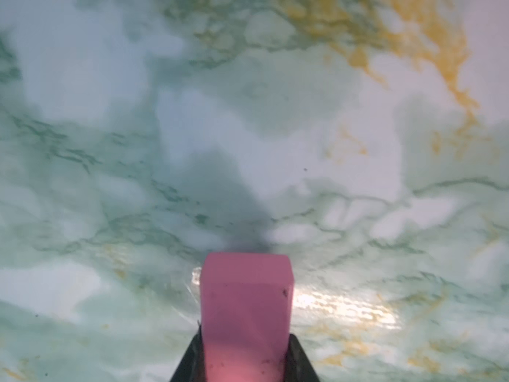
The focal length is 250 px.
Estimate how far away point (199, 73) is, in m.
0.073
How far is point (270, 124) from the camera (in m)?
0.078
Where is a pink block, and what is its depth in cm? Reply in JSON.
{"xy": [246, 282], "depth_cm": 7.2}
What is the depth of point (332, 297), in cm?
10.0
